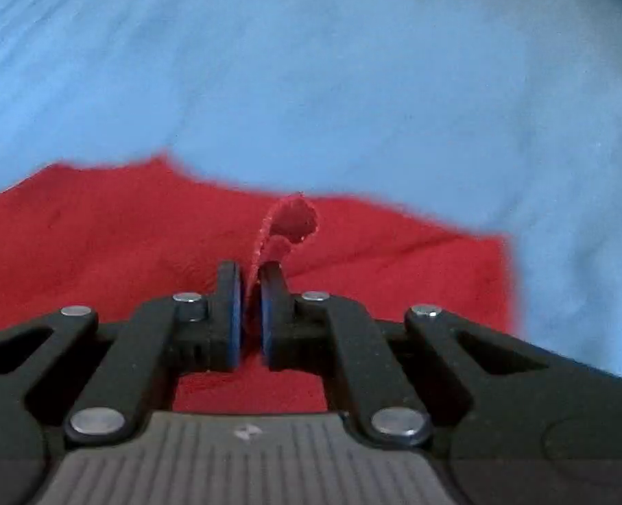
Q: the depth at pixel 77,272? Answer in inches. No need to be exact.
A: 11 in.
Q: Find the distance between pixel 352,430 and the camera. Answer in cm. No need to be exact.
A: 6 cm.
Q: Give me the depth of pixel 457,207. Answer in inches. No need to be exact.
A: 13 in.
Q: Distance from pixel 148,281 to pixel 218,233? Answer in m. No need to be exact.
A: 0.05 m.
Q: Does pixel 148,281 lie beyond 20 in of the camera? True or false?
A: False.
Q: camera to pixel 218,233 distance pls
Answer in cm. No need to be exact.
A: 30 cm.
